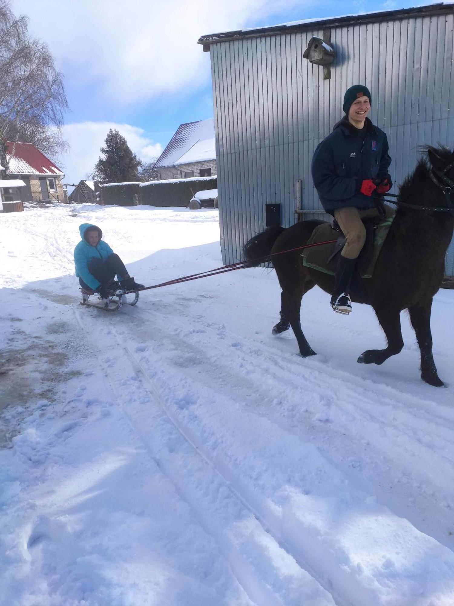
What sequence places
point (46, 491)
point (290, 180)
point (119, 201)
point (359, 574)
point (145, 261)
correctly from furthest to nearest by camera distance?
point (119, 201) → point (145, 261) → point (290, 180) → point (46, 491) → point (359, 574)

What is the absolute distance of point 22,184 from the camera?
32.2 metres

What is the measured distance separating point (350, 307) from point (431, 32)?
5679mm

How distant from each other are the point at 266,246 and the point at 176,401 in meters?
2.38

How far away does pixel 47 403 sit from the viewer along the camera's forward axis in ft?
11.0

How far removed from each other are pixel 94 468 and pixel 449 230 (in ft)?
10.4

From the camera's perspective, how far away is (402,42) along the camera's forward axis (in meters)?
6.62

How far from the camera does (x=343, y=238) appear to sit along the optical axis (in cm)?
367

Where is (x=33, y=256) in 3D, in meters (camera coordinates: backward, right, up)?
(-11.37, -5.74, 1.37)

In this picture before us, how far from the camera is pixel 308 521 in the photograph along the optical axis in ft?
6.62

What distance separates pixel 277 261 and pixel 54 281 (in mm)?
6053

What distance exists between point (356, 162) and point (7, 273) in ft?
28.4

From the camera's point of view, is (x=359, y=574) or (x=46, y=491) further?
(x=46, y=491)

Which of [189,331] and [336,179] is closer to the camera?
[336,179]

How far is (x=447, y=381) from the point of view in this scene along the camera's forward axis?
3496 millimetres

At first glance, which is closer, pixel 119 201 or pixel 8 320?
pixel 8 320

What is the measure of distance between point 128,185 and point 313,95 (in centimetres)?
2248

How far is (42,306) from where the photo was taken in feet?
21.4

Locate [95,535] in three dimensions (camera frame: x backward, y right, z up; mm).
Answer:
(-1958, -671, -1183)

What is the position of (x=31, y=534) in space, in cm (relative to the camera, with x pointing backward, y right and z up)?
(-197, -100, -119)

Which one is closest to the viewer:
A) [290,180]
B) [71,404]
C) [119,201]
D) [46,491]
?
[46,491]

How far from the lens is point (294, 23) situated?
25.3 feet

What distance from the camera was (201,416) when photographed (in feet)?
10.1
